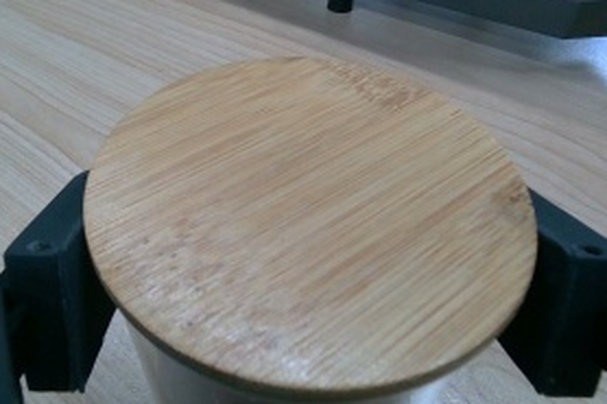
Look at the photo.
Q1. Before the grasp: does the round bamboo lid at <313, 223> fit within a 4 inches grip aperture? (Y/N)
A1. Y

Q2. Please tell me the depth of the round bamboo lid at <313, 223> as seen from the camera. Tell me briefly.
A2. Approximately 2.7 inches.

